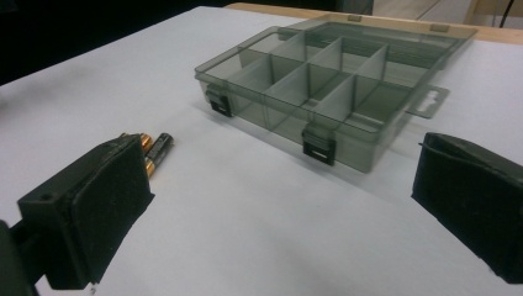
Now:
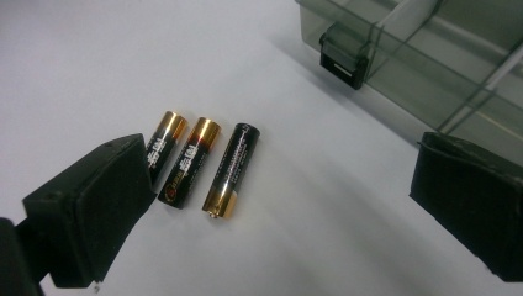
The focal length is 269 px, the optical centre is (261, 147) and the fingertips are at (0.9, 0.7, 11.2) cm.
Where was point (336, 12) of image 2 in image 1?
[211, 79]
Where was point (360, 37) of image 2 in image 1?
[220, 87]
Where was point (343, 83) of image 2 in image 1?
[224, 116]
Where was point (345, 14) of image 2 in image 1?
[215, 79]
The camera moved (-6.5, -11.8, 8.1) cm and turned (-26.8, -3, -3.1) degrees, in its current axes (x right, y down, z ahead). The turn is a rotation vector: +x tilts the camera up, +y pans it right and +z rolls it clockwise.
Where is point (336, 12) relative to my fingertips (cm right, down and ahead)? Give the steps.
Same point in image 1: (211, 79)
Lens distortion: small
Corrected for the turn = (211, 79) rotated by (26.8, 3, 3.1) degrees = (222, -88)
Parallax in x = 222 - 336 = -114 px
Pixels from centre = 222 - 261 = -39 px
Depth = (focal length * move right - pixels from centre * move ahead) / parallax = (269 * (-6.5) - (-39) * 8.1) / (-114) = (-1748.5 - (-315.9)) / (-114) = -1432.6 / (-114) = 12.6 cm
Right of the camera = (x - centre x) * depth / focal length = (336 - 261) * 12.6 / 269 = 3.5 cm
Down from the camera = (y - centre y) * depth / focal length = (12 - 147) * 12.6 / 269 = -6.3 cm
From the fingertips = (right, down, depth) - fingertips = (3.5, -6.3, 12.6) - (0.9, 0.7, 11.2) = (2.6, -7.0, 1.4) cm
If I closed now, would that point be between the fingertips? no
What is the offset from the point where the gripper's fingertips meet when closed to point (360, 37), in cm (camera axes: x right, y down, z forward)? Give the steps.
Same point in image 1: (220, 87)
Lens distortion: small
Corrected for the turn = (220, 87) rotated by (26.8, 3, 3.1) degrees = (234, -75)
Parallax in x = 234 - 360 = -126 px
Pixels from centre = 234 - 261 = -27 px
Depth = (focal length * move right - pixels from centre * move ahead) / parallax = (269 * (-6.5) - (-27) * 8.1) / (-126) = (-1748.5 - (-218.7)) / (-126) = -1529.8 / (-126) = 12.1 cm
Right of the camera = (x - centre x) * depth / focal length = (360 - 261) * 12.1 / 269 = 4.5 cm
Down from the camera = (y - centre y) * depth / focal length = (37 - 147) * 12.1 / 269 = -4.9 cm
From the fingertips = (right, down, depth) - fingertips = (4.5, -4.9, 12.1) - (0.9, 0.7, 11.2) = (3.6, -5.6, 0.9) cm
If I closed now, would that point be between the fingertips? no
